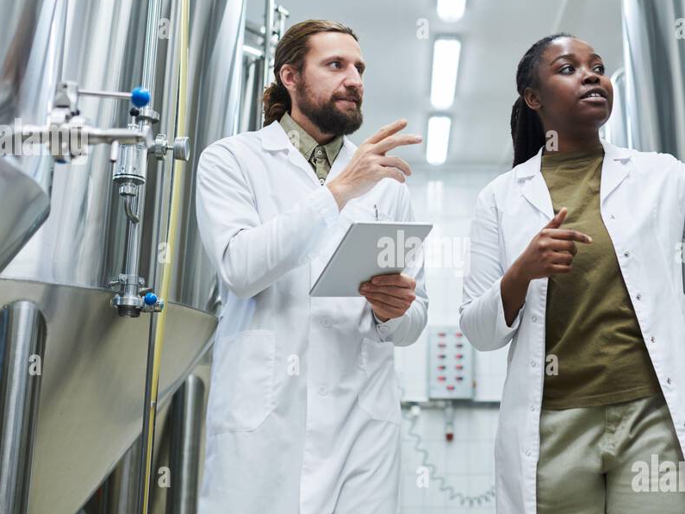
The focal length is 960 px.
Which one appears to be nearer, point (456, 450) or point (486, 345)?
point (486, 345)

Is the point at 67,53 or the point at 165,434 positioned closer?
the point at 67,53

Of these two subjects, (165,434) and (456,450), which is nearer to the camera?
(165,434)

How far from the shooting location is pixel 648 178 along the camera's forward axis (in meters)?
1.81

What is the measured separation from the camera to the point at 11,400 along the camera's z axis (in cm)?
212

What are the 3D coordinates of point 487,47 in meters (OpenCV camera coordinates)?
(0.99, -1.43, 6.56)

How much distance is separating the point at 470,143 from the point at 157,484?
500 centimetres

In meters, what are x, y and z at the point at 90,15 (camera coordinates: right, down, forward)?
(-0.54, -0.52, 2.15)

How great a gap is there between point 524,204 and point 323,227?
0.40 m

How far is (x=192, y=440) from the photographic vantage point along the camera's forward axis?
3.87 m

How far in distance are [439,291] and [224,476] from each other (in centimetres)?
675

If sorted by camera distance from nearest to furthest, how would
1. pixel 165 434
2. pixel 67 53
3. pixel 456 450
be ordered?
pixel 67 53 → pixel 165 434 → pixel 456 450

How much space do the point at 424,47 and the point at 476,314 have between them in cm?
514

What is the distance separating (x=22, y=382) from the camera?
6.98ft

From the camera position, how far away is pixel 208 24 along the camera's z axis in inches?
120

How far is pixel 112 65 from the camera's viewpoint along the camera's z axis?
227 centimetres

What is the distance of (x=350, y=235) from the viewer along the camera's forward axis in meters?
1.53

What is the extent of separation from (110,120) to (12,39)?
780 mm

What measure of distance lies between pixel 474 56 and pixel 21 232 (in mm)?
5361

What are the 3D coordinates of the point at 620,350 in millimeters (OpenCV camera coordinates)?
(479, 161, 1622)

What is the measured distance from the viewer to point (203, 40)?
9.94 ft

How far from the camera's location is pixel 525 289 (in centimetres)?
166

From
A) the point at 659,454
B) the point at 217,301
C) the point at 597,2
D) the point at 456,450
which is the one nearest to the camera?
the point at 659,454
